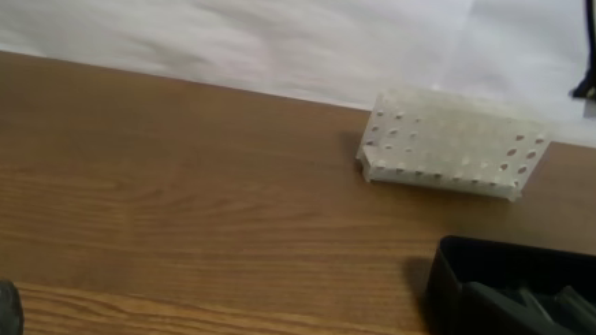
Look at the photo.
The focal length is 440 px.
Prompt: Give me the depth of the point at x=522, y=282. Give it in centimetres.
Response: 39.4

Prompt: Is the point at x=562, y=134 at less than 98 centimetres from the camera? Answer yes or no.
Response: Yes

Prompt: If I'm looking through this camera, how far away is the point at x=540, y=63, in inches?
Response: 25.8

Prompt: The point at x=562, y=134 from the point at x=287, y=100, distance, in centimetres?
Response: 41.8

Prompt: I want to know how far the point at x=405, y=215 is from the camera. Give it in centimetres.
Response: 46.3

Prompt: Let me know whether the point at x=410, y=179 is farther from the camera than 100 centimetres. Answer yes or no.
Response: No

